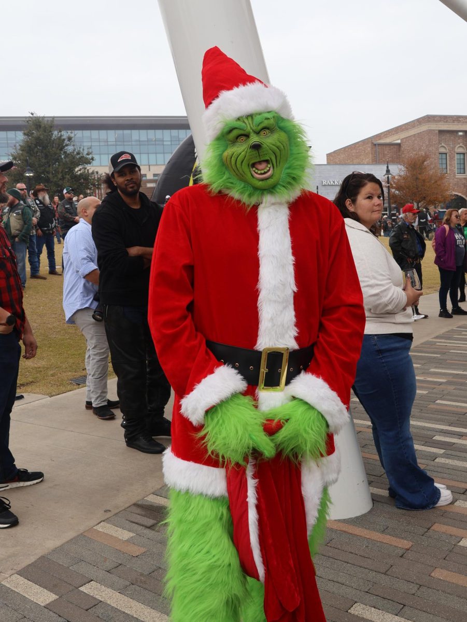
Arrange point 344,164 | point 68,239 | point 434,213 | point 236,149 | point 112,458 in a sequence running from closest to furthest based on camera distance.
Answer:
point 236,149, point 112,458, point 68,239, point 434,213, point 344,164

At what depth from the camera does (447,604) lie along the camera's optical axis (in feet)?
9.16

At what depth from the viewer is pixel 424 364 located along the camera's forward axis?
7.72 metres

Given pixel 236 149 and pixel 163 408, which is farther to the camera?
pixel 163 408

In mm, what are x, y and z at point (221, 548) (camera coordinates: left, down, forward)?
(40, 790, 2062)

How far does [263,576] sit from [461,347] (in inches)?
290

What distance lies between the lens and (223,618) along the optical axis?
209 cm

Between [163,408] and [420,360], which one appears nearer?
[163,408]

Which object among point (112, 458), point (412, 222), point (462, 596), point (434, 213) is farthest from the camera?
point (434, 213)

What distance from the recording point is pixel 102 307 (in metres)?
4.91

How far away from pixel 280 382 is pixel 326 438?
268mm

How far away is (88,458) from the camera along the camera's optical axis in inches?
185

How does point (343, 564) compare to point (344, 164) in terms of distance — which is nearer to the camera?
point (343, 564)

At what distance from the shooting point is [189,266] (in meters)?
2.18

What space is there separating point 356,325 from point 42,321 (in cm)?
881

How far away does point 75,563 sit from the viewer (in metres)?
3.22

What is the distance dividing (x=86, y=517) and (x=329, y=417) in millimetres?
2213

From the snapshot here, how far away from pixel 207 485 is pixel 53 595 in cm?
133

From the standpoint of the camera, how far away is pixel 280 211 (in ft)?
7.32

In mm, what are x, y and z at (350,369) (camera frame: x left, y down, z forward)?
(-425, 214, 2256)

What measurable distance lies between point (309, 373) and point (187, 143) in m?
7.68

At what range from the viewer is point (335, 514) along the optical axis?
12.1 feet

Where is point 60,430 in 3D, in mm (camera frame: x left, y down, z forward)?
(1489, 1032, 5324)
